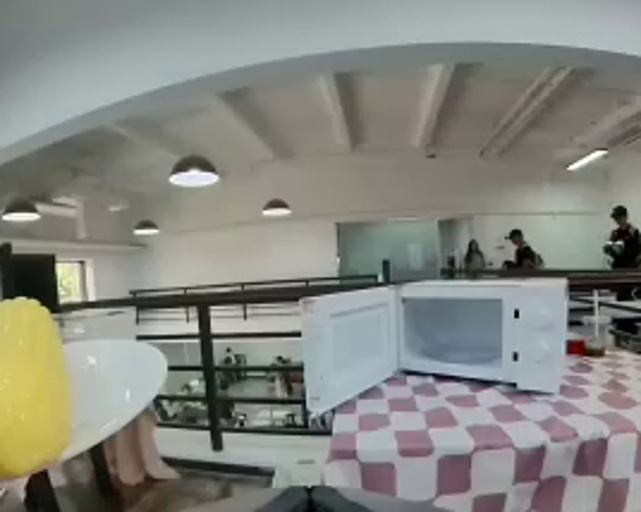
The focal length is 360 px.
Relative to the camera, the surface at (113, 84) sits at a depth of 1.955 meters.
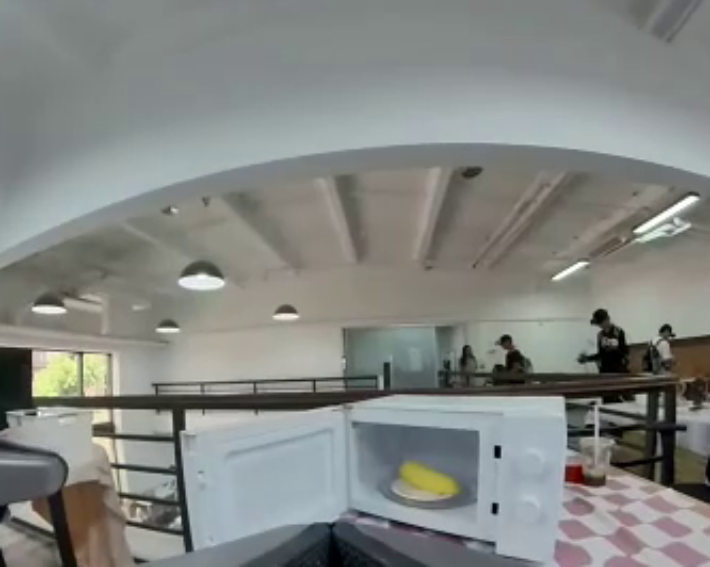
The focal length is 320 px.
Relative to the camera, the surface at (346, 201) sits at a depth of 4.747 meters.
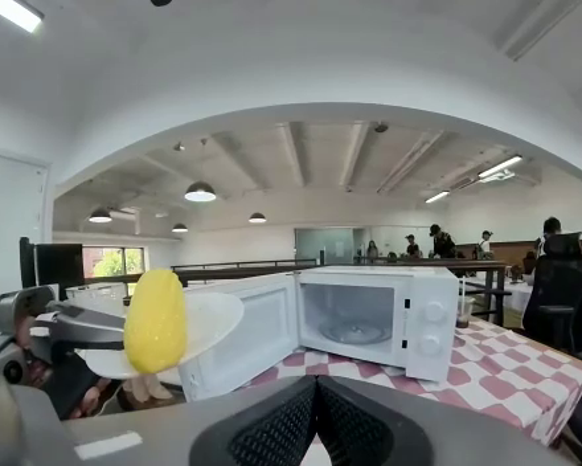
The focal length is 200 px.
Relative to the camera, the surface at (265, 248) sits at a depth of 5.457 meters.
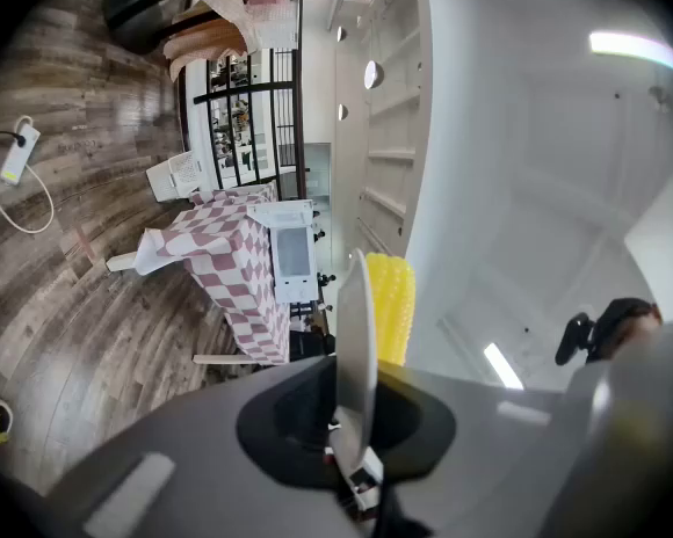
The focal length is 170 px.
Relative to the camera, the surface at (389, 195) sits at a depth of 4.874 meters.
